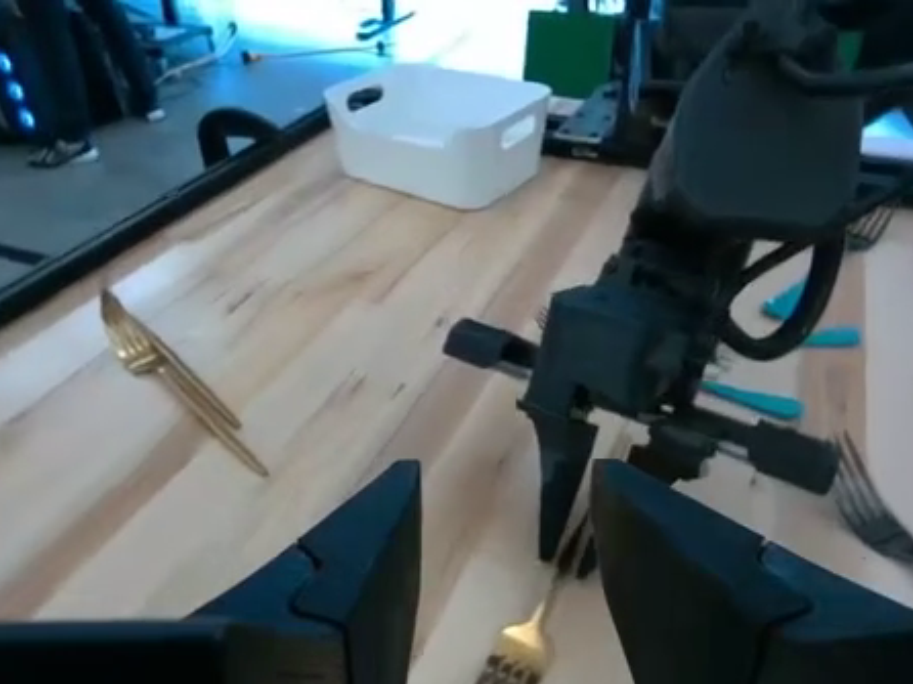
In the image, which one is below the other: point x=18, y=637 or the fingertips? Point x=18, y=637 appears below the fingertips in the image.
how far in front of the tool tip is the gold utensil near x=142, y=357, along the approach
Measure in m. It's 0.345 meters.
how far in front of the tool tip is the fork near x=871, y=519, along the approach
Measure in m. It's 0.200 meters.
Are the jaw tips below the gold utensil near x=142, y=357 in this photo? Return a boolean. True.
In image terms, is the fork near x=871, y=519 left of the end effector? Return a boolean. false
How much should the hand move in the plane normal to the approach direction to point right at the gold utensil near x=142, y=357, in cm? Shift 22.6 centimeters left and 9.2 centimeters down.
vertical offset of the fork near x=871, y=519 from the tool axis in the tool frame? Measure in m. It's 0.132 meters down.
